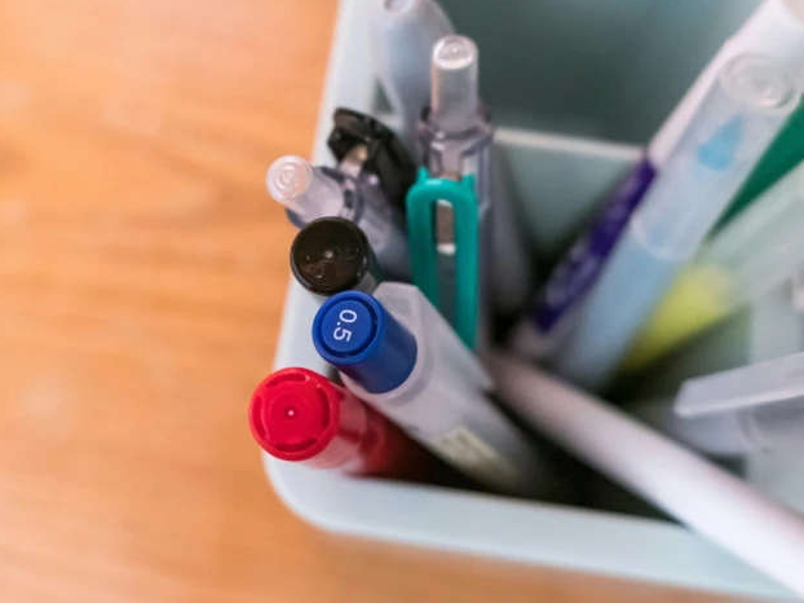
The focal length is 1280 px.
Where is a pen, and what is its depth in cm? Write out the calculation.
Position in the image: (677, 214)
Endpoints: (571, 379), (773, 61)
Size in the image = sqrt((773 - 571)^2 + (379 - 61)^2) = 377 px
Physical size: about 5.9 cm
Distance = focal length * physical size / size in the image = 1280 * 5.9 / 377 = 20.0 cm
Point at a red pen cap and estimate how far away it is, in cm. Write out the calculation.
Position in the image: (328, 427)
Endpoints: (251, 397), (428, 467)
Size in the image = sqrt((428 - 251)^2 + (467 - 397)^2) = 190 px
Physical size: about 2.5 cm
Distance = focal length * physical size / size in the image = 1280 * 2.5 / 190 = 16.8 cm
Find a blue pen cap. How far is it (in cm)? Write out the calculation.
Position in the image: (365, 342)
Endpoints: (323, 304), (406, 378)
Size in the image = sqrt((406 - 323)^2 + (378 - 304)^2) = 111 px
Physical size: about 1.4 cm
Distance = focal length * physical size / size in the image = 1280 * 1.4 / 111 = 16.1 cm
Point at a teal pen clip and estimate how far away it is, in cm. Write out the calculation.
Position in the image: (463, 241)
Endpoints: (425, 168), (467, 346)
Size in the image = sqrt((467 - 425)^2 + (346 - 168)^2) = 183 px
Physical size: about 2.8 cm
Distance = focal length * physical size / size in the image = 1280 * 2.8 / 183 = 19.6 cm
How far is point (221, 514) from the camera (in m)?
0.23
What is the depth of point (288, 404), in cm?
16.7
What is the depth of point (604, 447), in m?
0.21
